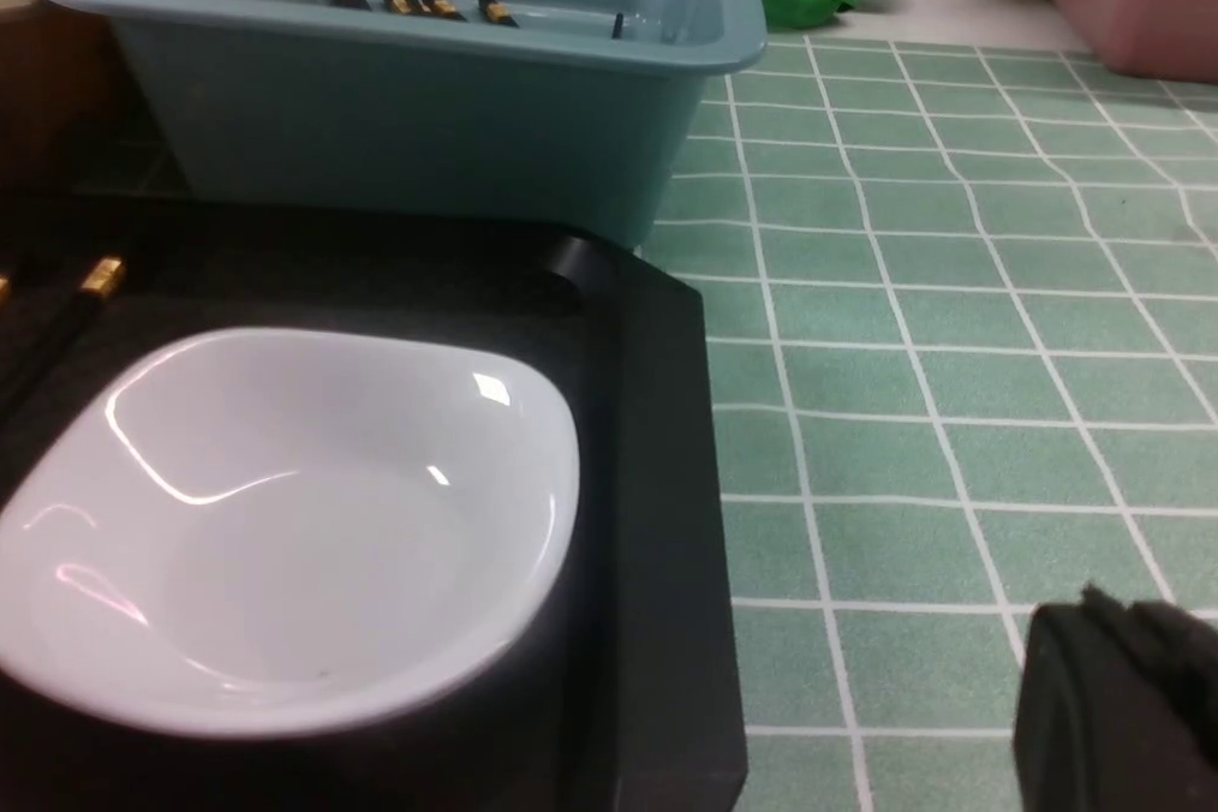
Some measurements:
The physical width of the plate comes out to 13.0 cm.
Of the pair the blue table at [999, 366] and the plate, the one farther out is the blue table.
